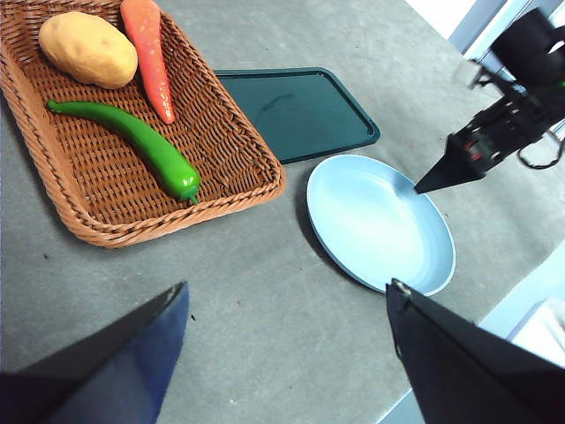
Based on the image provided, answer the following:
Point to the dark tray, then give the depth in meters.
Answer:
[297, 111], 0.558 meters

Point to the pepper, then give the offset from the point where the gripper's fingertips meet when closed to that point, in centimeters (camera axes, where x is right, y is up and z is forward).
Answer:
[133,141], offset (-14.6, 9.4, 24.7)

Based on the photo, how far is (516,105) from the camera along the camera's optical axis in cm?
41.1

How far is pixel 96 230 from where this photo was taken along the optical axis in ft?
0.913

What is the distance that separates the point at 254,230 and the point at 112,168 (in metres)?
0.147

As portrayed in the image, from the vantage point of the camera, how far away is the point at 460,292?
482 millimetres

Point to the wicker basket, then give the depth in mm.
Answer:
[97, 192], 354 mm

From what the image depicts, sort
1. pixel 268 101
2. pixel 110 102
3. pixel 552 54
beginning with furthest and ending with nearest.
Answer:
pixel 268 101
pixel 110 102
pixel 552 54

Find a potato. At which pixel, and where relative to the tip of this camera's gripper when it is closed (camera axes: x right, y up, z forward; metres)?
(88, 49), offset (-0.193, 0.184, 0.255)

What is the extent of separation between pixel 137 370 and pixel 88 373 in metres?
0.018

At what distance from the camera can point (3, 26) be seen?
377 mm

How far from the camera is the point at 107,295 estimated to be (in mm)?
317

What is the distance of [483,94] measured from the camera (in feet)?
2.878

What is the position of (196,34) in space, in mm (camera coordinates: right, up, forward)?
(-133, 256, 577)

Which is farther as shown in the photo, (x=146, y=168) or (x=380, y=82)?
(x=380, y=82)

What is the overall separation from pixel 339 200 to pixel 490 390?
1.363 feet

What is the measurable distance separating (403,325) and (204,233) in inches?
11.54

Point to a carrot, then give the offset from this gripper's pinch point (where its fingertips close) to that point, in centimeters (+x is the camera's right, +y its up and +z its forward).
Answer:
[145, 52], offset (-15.0, 19.4, 28.8)

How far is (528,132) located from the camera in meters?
0.413

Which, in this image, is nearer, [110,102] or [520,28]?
[520,28]

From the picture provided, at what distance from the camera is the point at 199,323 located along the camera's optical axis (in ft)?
1.093

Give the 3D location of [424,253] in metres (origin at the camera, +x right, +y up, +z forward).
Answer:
(0.166, -0.051, 0.495)
